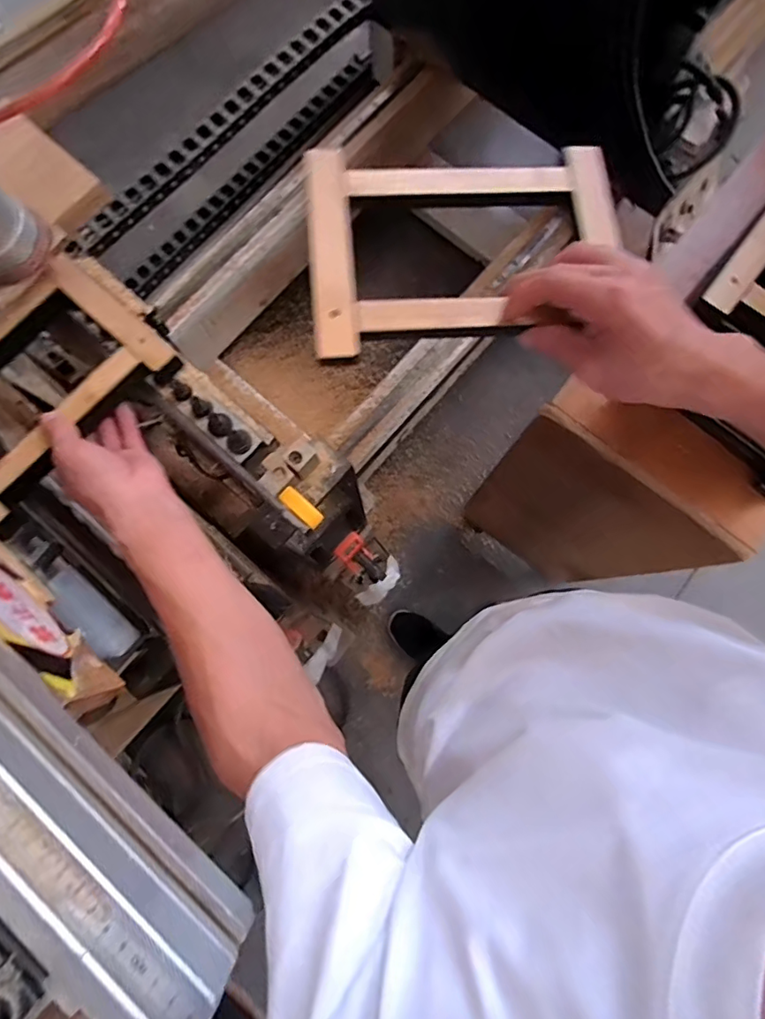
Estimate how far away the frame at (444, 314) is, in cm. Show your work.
Edges: (307, 244), (622, 244)
Actual span: about 24.0 cm
Span in pixels = 622 - 307 = 315 px
Focal length: about 520 px
Depth = focal length * actual span / span in pixels = 520 * 24.0 / 315 = 39.6 cm
